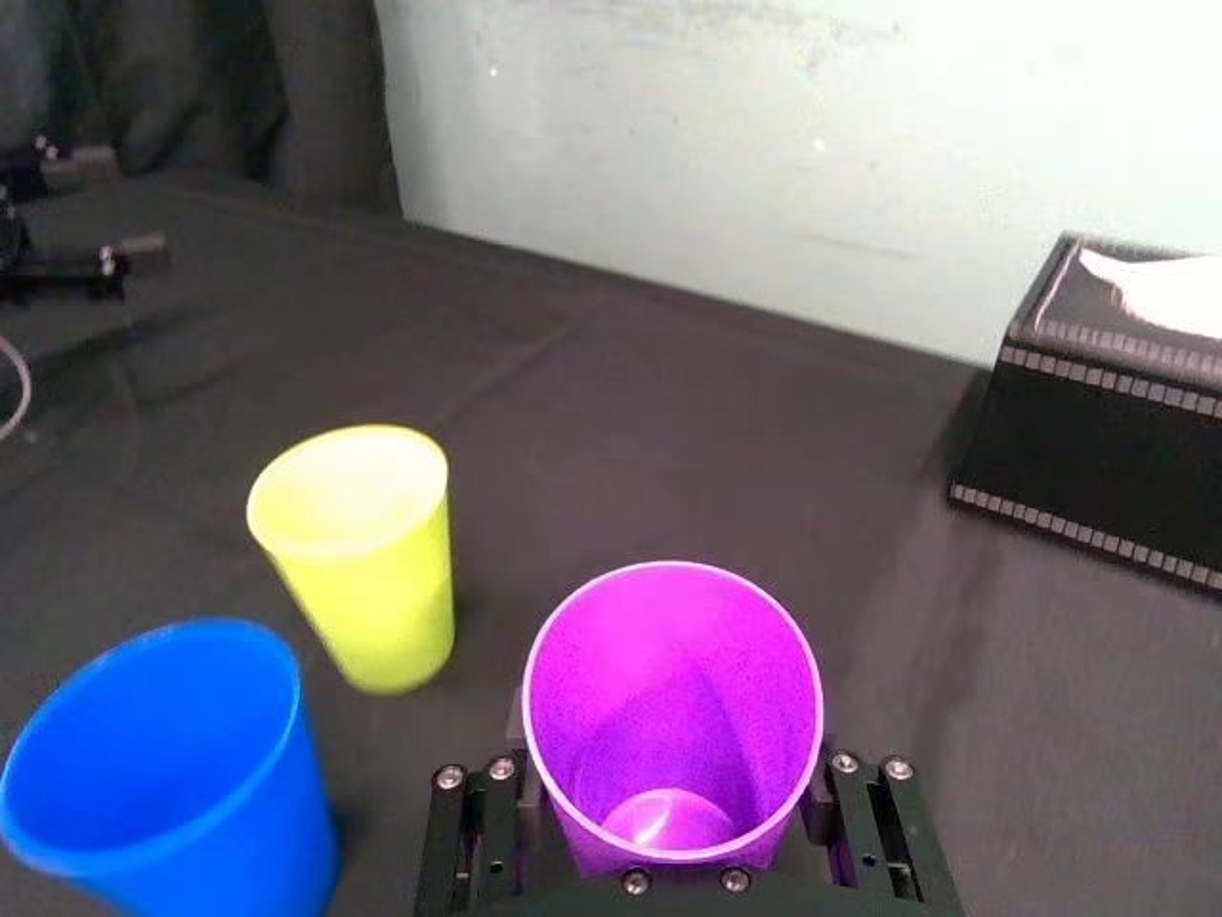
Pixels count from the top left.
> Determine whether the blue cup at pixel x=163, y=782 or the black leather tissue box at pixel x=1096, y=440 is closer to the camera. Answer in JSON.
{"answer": "blue cup"}
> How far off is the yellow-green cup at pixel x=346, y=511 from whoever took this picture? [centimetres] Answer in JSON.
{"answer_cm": 27.8}
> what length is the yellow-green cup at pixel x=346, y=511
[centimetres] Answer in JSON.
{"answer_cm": 9.4}
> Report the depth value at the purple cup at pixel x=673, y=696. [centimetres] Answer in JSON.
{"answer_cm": 18.5}
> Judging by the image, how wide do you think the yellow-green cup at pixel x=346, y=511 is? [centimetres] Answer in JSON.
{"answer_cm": 5.5}
